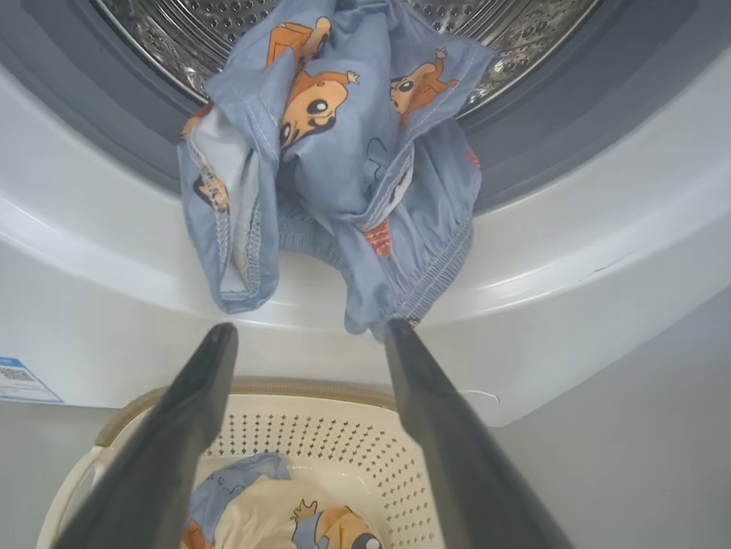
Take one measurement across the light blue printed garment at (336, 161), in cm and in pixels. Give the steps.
Physical size ~ 13.8 cm
Edge pixels: (183, 138), (480, 183)
Size in pixels = sqrt((480 - 183)**2 + (183 - 138)**2) = 300 px
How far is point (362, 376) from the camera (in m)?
0.329
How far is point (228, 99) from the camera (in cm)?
14.5
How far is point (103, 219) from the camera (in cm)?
21.2
